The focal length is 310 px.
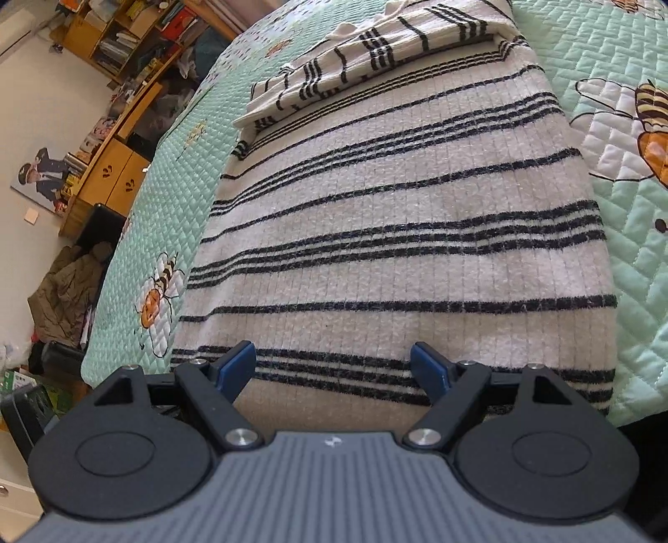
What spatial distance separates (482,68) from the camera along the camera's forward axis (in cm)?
21.3

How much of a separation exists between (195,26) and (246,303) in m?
2.489

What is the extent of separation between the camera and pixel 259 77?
1.965ft

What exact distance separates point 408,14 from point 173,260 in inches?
18.85

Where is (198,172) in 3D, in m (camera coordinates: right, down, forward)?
(-0.267, -0.195, 0.546)

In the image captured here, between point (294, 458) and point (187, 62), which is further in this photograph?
point (187, 62)

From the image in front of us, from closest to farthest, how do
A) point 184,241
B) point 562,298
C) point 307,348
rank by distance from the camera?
point 562,298, point 307,348, point 184,241

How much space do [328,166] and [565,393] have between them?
25.1 cm

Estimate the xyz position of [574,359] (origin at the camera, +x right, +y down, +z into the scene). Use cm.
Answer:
(11.4, 4.2, 11.2)

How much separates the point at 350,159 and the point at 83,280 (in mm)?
1612

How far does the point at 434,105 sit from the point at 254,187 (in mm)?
206

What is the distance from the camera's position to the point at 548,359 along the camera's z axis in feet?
0.392

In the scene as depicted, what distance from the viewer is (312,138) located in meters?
0.304

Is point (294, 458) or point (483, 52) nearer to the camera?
point (294, 458)

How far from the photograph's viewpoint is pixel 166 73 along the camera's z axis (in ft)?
5.912

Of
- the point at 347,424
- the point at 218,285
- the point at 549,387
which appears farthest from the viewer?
the point at 218,285

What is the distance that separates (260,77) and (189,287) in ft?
1.768

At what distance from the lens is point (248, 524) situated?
0.115ft

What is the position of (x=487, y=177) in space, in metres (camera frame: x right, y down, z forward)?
(0.098, -0.062, 0.178)

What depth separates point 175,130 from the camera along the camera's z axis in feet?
3.022

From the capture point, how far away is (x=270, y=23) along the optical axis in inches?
40.60

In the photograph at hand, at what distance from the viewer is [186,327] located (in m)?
0.291

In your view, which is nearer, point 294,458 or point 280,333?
point 294,458
